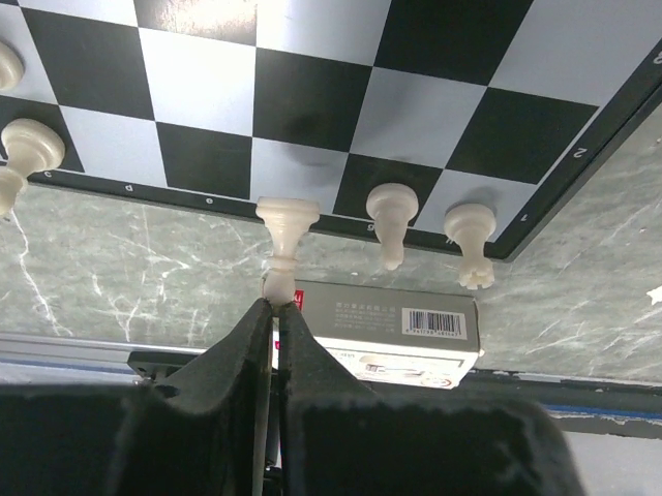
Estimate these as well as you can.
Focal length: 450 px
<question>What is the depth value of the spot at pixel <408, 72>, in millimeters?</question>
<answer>121 millimeters</answer>
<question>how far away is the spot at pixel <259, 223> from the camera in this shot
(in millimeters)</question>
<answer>188 millimeters</answer>
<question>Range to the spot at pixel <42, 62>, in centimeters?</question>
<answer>12.3 centimeters</answer>
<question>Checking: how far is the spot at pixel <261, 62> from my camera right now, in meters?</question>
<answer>0.120 meters</answer>
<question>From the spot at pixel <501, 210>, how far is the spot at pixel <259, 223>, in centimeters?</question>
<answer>9.4 centimeters</answer>
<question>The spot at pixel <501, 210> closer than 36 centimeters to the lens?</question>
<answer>yes</answer>
